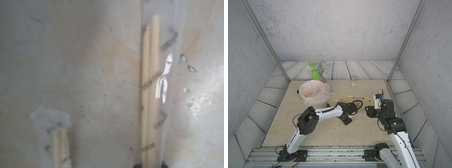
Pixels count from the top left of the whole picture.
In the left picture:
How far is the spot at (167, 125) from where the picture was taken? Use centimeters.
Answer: 7.3 cm
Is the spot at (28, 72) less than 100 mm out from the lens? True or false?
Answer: true
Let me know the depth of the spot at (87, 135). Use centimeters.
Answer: 8.7 cm
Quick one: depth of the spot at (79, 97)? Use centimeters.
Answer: 8.2 cm
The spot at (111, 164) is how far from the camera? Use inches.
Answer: 3.5 in
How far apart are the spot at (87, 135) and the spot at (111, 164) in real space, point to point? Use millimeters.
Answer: 25 mm
